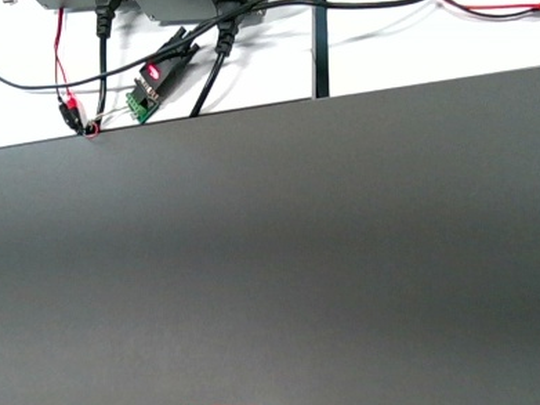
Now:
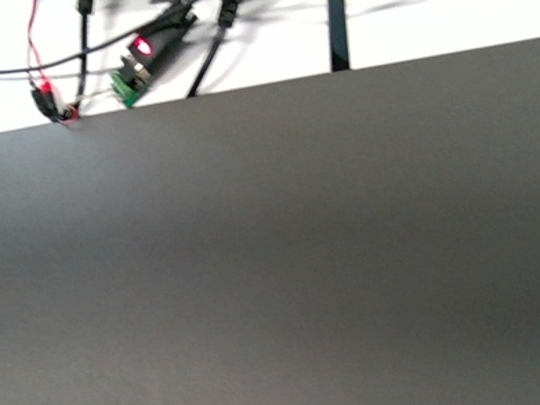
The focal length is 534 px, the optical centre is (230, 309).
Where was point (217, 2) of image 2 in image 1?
[216, 31]
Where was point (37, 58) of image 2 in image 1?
[64, 76]
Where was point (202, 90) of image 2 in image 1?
[204, 109]
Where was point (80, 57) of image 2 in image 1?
[100, 78]
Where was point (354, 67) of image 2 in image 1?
[333, 94]
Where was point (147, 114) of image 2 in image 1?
[157, 130]
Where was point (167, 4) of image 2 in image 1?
[173, 32]
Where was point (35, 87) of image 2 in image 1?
[62, 102]
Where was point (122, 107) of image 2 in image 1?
[136, 122]
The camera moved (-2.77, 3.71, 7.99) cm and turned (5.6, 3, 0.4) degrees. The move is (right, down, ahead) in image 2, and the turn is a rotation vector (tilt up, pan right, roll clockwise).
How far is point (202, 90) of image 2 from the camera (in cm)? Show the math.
Same point in image 1: (204, 109)
Lens distortion: small
Without the rotation = (204, 109) rotated by (-5.6, -3, -0.4) degrees = (176, 166)
Parallax in y = 166 - 90 = 76 px
Pixels from centre = 166 - 309 = -143 px
Depth = (focal length · move down - pixels from centre · move ahead) / parallax = (534 · 3.71 - (-143) · 7.99) / 76 = (1981.14 - (-1142.57)) / 76 = 3123.71 / 76 = 41.1 cm
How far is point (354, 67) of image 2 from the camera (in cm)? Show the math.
Same point in image 1: (333, 94)
Lens distortion: small
Without the rotation = (333, 94) rotated by (-5.6, -3, -0.4) degrees = (300, 153)
Parallax in y = 153 - 67 = 86 px
Pixels from centre = 153 - 309 = -156 px
Depth = (focal length · move down - pixels from centre · move ahead) / parallax = (534 · 3.71 - (-156) · 7.99) / 86 = (1981.14 - (-1246.44)) / 86 = 3227.58 / 86 = 37.5 cm
